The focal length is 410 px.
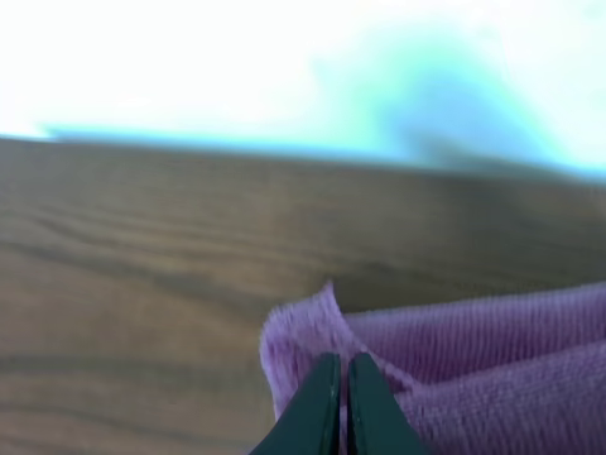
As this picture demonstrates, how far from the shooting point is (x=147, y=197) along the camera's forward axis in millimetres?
248

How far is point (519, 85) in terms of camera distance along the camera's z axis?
0.631 feet

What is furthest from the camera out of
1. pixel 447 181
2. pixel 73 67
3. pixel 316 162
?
pixel 73 67

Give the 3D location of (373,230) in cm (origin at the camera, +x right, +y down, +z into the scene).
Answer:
(3.6, 0.2, 20.4)

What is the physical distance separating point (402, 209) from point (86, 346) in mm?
171

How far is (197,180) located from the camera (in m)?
0.246

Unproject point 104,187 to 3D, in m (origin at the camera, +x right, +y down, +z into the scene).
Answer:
(-0.120, -0.024, 0.260)

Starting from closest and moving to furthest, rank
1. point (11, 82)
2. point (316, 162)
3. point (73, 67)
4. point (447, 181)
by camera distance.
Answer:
point (447, 181), point (316, 162), point (73, 67), point (11, 82)

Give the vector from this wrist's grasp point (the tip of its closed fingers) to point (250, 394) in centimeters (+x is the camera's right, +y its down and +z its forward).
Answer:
(-3.1, 3.9, 8.6)

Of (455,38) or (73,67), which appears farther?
(73,67)

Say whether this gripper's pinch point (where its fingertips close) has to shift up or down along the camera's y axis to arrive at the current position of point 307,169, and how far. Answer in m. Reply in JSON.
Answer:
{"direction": "up", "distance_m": 0.066}

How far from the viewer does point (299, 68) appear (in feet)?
0.743

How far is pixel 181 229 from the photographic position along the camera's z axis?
23.2 centimetres

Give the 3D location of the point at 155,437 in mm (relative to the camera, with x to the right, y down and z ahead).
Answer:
(-63, 91, 182)

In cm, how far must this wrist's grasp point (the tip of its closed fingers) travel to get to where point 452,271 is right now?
10.9

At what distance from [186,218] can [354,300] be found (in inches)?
4.19

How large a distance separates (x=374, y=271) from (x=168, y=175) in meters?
0.139

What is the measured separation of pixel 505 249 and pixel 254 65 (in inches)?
6.51

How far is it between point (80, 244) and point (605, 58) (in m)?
0.284

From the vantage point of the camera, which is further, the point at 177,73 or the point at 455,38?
the point at 177,73

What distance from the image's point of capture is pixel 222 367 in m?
0.190

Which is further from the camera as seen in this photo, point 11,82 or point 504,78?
point 11,82

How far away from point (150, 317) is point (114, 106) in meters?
0.157

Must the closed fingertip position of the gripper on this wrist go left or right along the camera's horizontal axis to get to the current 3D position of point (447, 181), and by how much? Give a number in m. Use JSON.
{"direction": "right", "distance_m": 0.067}

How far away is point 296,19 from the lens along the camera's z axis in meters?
0.202

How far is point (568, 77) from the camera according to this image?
18.1 cm

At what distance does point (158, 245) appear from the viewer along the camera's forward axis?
230 mm
